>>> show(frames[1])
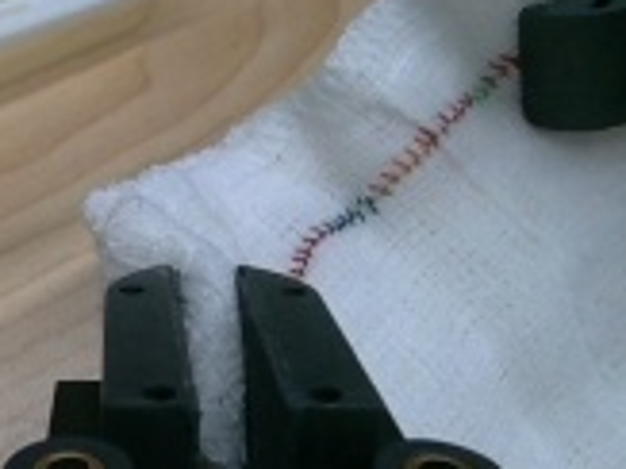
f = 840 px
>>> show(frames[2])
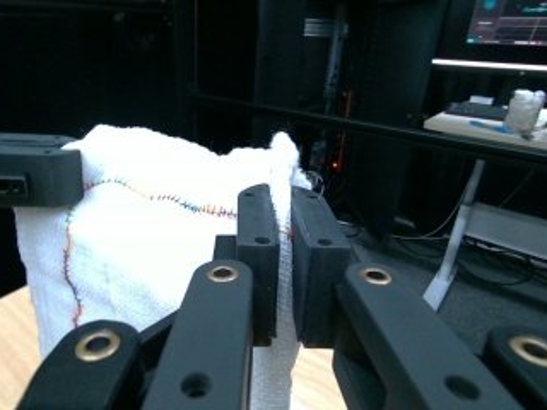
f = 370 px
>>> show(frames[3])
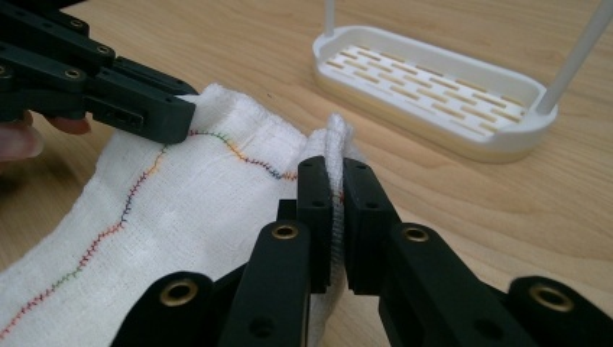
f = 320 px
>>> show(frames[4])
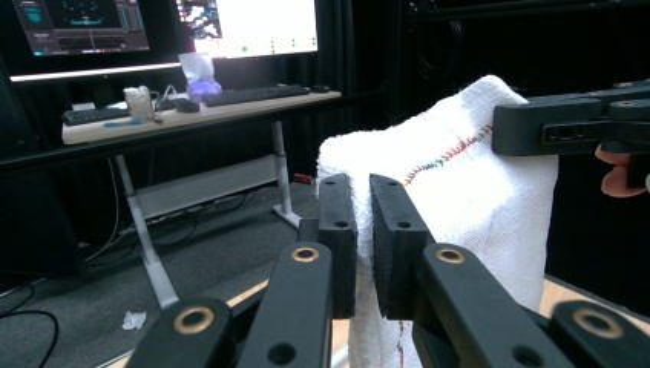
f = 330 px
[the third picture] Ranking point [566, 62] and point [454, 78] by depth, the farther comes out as point [454, 78].
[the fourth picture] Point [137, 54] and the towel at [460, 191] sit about sixty-two inches from each other.
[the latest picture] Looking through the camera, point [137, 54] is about fifty-four inches away.
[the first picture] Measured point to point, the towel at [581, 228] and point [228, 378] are three inches apart.
